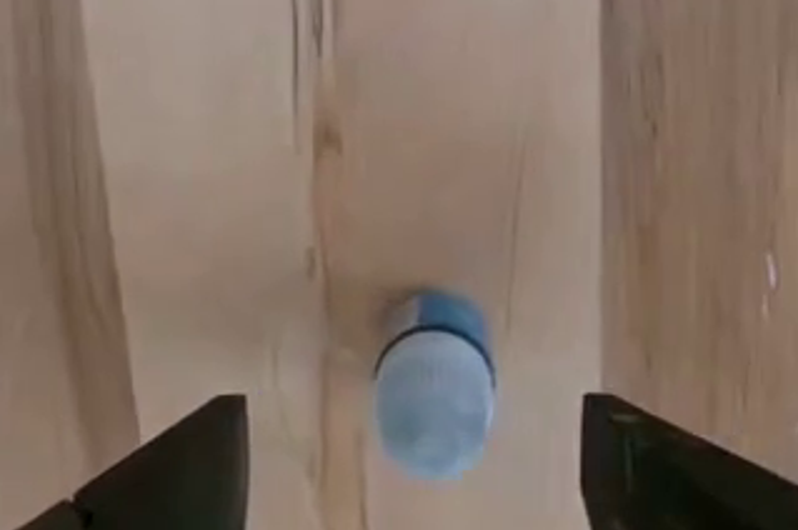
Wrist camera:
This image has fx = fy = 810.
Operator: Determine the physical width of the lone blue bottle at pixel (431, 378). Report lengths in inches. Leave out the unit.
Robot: 0.7
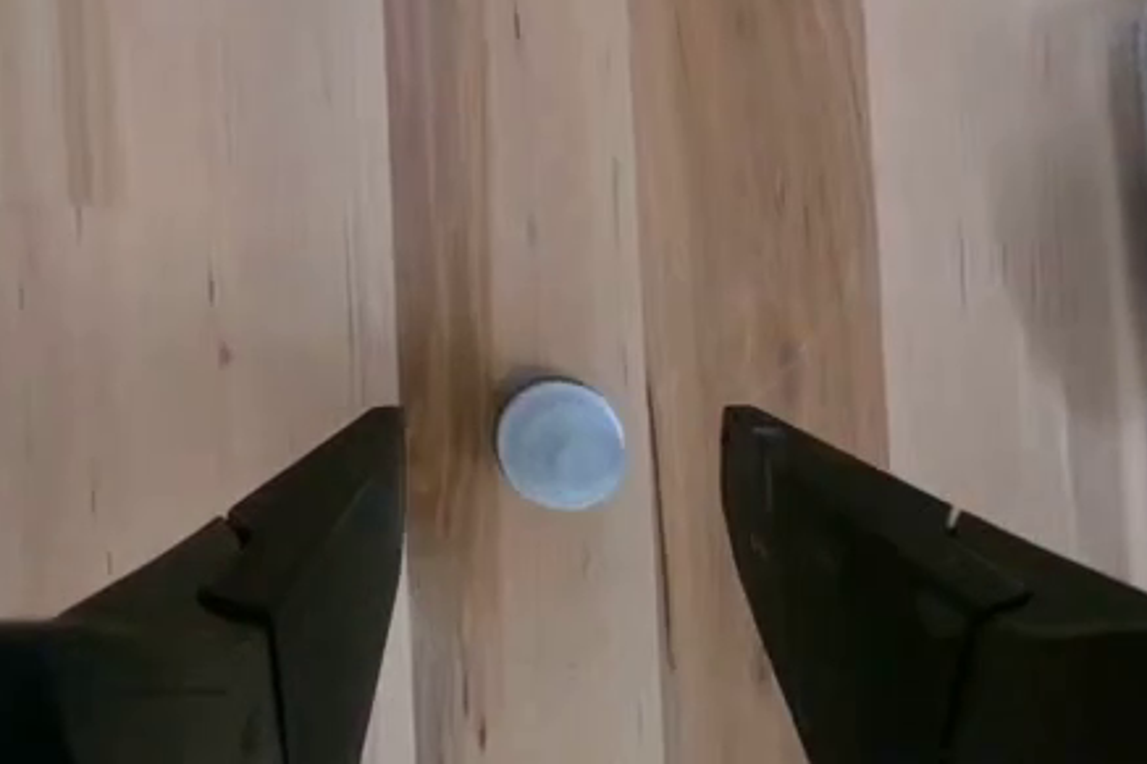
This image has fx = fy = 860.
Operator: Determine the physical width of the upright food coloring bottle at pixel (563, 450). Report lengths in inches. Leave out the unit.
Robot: 0.9
